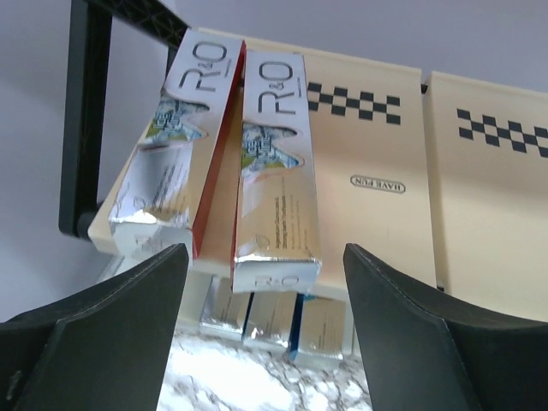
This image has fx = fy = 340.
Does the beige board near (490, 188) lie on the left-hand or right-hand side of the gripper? right
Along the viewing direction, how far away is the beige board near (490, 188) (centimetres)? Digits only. 26.6
